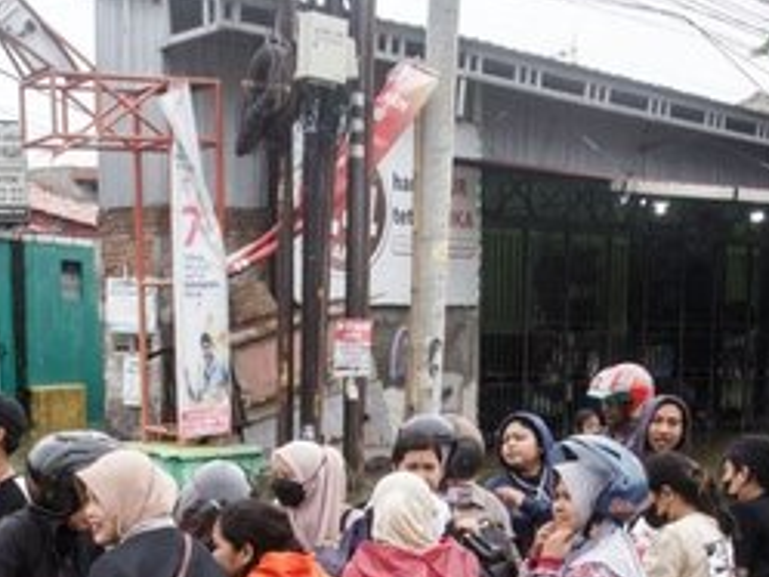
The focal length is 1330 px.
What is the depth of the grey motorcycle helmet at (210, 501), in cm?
516.0
